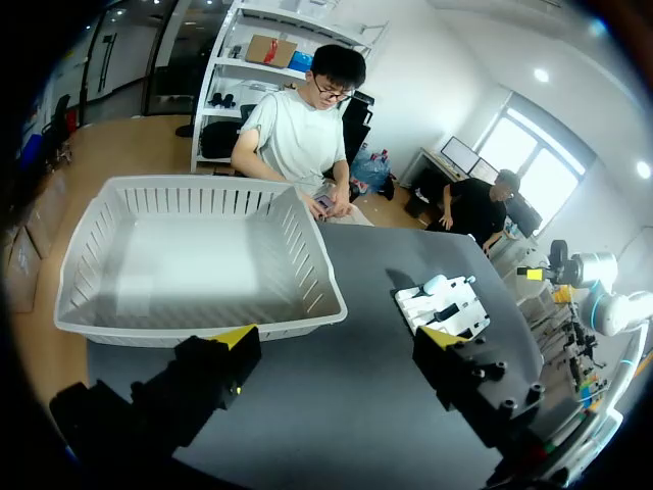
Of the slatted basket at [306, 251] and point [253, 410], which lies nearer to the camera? Point [253, 410]
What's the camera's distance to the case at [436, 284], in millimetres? 367mm
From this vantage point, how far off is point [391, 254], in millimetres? 463mm
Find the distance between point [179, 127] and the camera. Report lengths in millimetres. 1799mm
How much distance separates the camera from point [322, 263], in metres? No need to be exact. 0.26m
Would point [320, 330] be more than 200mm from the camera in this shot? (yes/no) Yes
